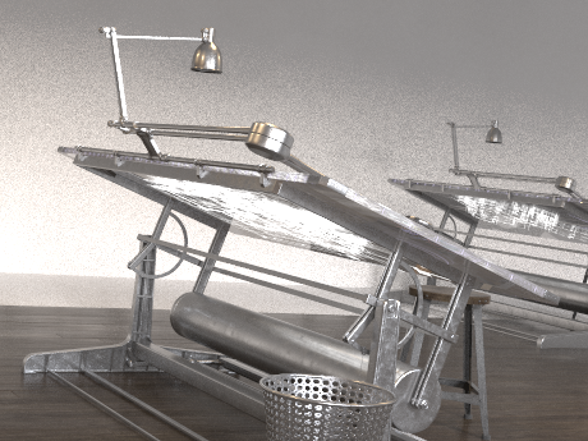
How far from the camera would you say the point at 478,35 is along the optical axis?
9.71 metres

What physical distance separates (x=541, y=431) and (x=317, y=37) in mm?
5047

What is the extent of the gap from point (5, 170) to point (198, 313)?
144 inches

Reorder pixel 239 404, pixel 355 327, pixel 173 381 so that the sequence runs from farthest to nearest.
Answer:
1. pixel 173 381
2. pixel 239 404
3. pixel 355 327

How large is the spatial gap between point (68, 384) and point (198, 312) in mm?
584

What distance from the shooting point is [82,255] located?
807 cm

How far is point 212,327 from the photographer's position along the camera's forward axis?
14.3ft

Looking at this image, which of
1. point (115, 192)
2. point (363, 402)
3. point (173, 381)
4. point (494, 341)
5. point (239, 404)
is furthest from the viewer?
point (115, 192)

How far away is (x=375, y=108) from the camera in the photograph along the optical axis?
9.24 m

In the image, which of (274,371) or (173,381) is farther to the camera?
(173,381)

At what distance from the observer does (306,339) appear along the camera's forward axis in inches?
152

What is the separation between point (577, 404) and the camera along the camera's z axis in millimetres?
5103

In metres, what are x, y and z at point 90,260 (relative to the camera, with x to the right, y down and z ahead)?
(-1.47, 0.29, 8.10)

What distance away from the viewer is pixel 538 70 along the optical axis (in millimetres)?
10093

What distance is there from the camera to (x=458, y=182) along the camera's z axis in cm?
975

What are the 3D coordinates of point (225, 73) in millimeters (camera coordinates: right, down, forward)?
(-517, -1107, 8515)

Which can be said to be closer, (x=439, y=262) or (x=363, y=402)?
(x=363, y=402)

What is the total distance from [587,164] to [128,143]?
453 centimetres

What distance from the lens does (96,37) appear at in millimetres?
7963

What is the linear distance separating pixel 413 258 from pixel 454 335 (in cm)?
27

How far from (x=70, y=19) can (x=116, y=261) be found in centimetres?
176

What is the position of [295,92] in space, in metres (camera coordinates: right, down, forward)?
(0.01, -1.00, 8.84)

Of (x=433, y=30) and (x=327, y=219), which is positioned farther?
(x=433, y=30)
